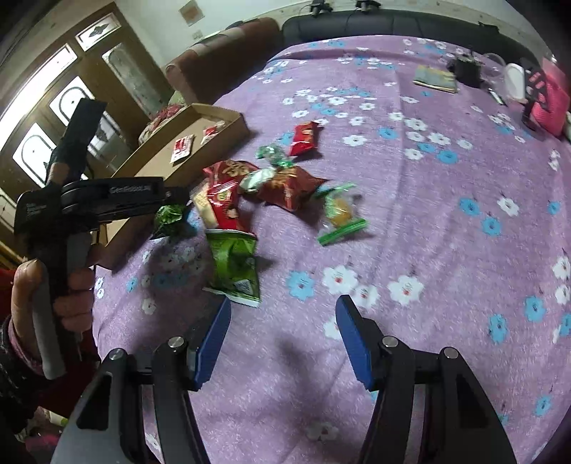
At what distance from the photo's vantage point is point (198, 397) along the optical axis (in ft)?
0.451

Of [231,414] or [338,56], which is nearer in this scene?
[231,414]

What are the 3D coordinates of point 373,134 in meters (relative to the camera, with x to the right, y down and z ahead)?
(0.105, -0.124, 0.218)

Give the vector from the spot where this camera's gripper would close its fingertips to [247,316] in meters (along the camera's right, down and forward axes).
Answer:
(-0.030, 0.023, 0.036)

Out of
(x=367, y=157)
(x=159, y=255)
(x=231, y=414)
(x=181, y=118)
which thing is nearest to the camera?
(x=231, y=414)

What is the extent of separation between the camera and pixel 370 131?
0.726ft

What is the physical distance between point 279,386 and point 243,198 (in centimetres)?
18.4

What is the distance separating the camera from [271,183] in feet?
0.622

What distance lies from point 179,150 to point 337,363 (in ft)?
1.202

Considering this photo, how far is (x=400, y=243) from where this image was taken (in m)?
0.153

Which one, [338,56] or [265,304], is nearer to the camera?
[265,304]

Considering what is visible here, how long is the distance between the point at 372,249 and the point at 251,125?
0.893 feet

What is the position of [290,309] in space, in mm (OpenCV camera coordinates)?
(5, 51, 158)

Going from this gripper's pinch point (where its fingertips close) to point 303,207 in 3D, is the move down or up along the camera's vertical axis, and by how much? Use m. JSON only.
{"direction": "up", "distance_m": 0.068}

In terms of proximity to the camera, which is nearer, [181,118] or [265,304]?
[265,304]

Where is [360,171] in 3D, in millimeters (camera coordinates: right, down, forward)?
(77, -69, 199)

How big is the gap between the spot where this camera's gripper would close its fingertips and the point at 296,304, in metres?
0.032

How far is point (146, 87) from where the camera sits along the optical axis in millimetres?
2058

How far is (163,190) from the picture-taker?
0.480ft

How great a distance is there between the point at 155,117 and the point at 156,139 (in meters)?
2.546

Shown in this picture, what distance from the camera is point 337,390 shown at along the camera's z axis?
0.118m

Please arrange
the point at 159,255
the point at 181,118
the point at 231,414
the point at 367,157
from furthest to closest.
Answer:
1. the point at 181,118
2. the point at 159,255
3. the point at 367,157
4. the point at 231,414

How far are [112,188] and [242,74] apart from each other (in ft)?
5.143

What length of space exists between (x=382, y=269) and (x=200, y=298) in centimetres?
15.6

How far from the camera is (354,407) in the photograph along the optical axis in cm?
10.8

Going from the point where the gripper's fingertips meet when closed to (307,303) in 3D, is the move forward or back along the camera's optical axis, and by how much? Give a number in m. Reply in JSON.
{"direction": "forward", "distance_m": 0.027}

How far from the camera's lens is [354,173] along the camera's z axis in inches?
7.90
